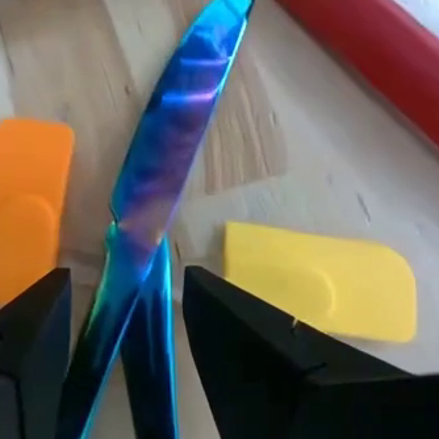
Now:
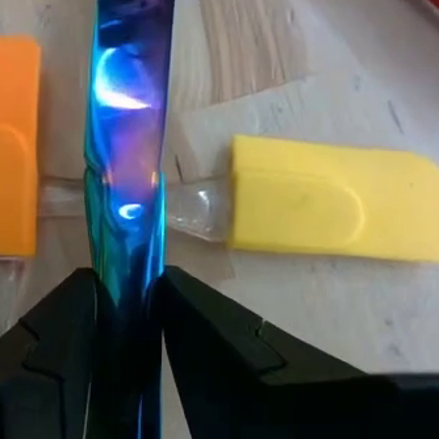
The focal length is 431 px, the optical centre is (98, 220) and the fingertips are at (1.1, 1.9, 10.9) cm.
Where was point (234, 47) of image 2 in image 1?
[225, 145]
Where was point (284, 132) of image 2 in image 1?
[268, 220]
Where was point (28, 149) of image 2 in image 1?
[54, 218]
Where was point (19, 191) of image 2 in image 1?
[42, 252]
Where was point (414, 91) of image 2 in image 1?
[380, 185]
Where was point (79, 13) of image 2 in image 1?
[91, 112]
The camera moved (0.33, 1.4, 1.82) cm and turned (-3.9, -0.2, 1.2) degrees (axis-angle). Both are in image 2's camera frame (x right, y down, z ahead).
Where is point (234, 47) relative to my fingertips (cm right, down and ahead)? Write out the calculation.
Match in image 1: (225, 145)
Lens distortion: small
With the camera's turn undone = (225, 145) rotated by (3.9, 0.2, -1.2) degrees = (227, 112)
Shift in y = 112 - 47 = 65 px
Pixels from centre = 112 - 220 = -108 px
Depth = (focal length * move down - pixels from centre * move ahead) / shift = (431 * 1.4 - (-108) * 1.82) / 65 = (603.4 - (-196.56)) / 65 = 799.96 / 65 = 12.3 cm
Right of the camera = (x - centre x) * depth / focal length = (234 - 98) * 12.3 / 431 = 3.9 cm
Down from the camera = (y - centre y) * depth / focal length = (47 - 220) * 12.3 / 431 = -4.9 cm
Offset = (right, down, depth) - fingertips = (3.9, -4.9, 12.3) - (1.1, 1.9, 10.9) = (2.8, -6.8, 1.4) cm
Would closing now pinch that exact spot? no
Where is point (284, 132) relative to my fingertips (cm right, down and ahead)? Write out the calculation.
Match in image 1: (268, 220)
Lens distortion: small
With the camera's turn undone = (268, 220) rotated by (3.9, 0.2, -1.2) degrees = (270, 187)
Shift in y = 187 - 132 = 55 px
Pixels from centre = 187 - 220 = -33 px
Depth = (focal length * move down - pixels from centre * move ahead) / shift = (431 * 1.4 - (-33) * 1.82) / 55 = (603.4 - (-60.06)) / 55 = 663.46 / 55 = 12.1 cm
Right of the camera = (x - centre x) * depth / focal length = (284 - 98) * 12.1 / 431 = 5.2 cm
Down from the camera = (y - centre y) * depth / focal length = (132 - 220) * 12.1 / 431 = -2.5 cm
Offset = (right, down, depth) - fingertips = (5.2, -2.5, 12.1) - (1.1, 1.9, 10.9) = (4.1, -4.4, 1.2) cm
Would closing now pinch that exact spot? no
